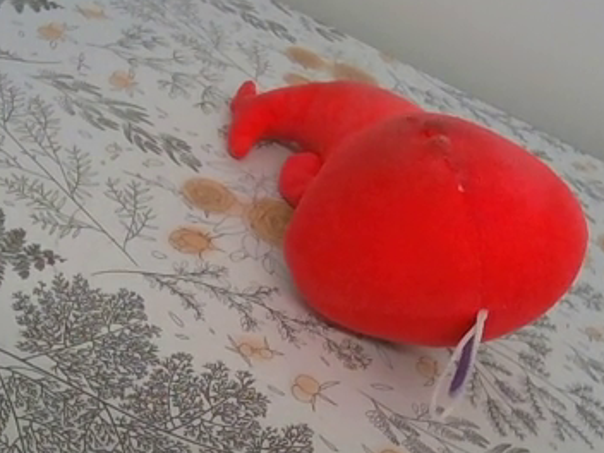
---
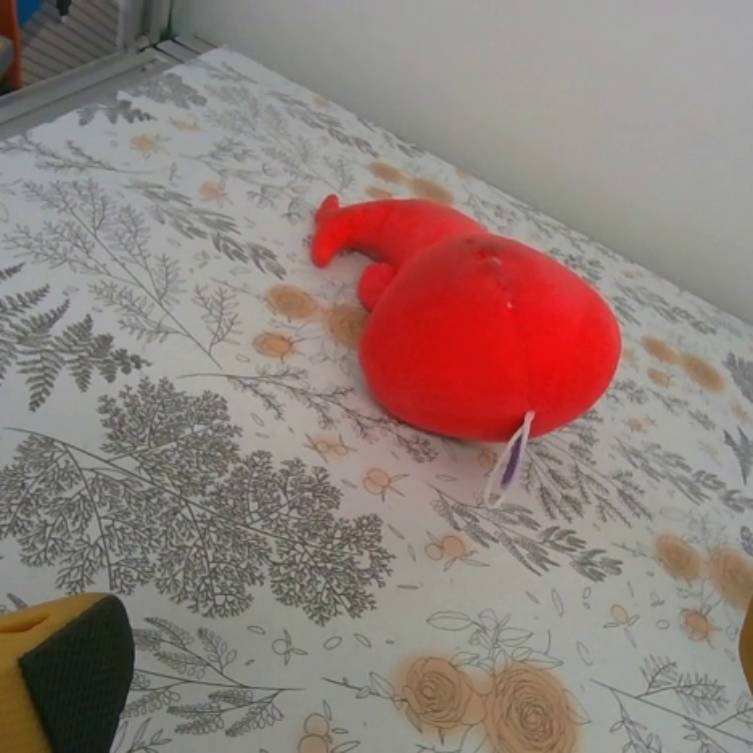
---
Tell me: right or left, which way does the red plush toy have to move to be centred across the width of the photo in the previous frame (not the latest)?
left
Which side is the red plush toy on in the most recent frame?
right
